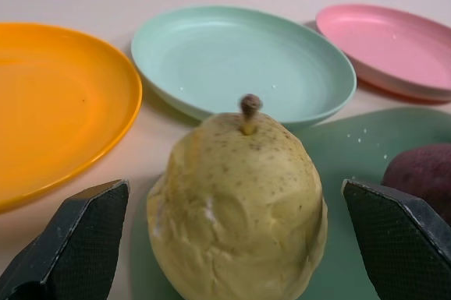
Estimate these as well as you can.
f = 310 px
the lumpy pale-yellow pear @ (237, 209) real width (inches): 2.4
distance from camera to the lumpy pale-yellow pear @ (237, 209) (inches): 3.3
